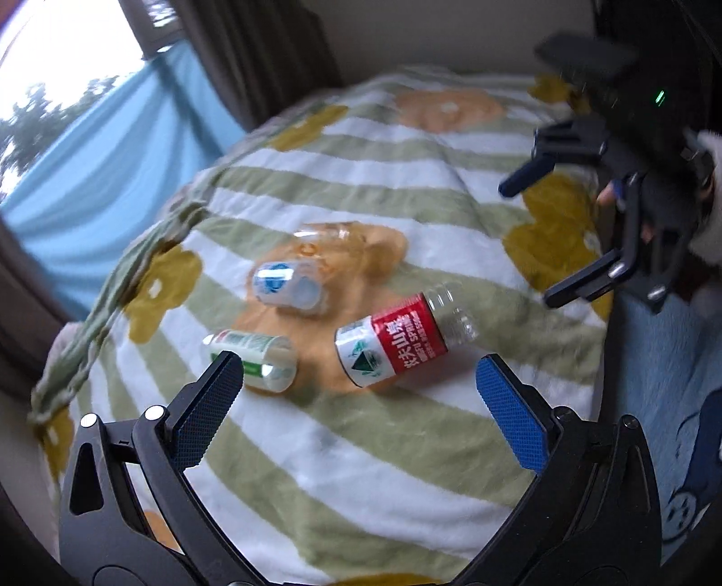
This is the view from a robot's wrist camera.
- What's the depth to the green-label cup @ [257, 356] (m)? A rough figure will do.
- 0.26 m
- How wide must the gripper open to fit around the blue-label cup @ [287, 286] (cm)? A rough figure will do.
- 6 cm
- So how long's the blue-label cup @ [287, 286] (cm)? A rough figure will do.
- 9 cm
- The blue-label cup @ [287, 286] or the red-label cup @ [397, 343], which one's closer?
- The red-label cup
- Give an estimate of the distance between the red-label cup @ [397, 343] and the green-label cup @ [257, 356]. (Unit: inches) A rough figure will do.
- 6 in
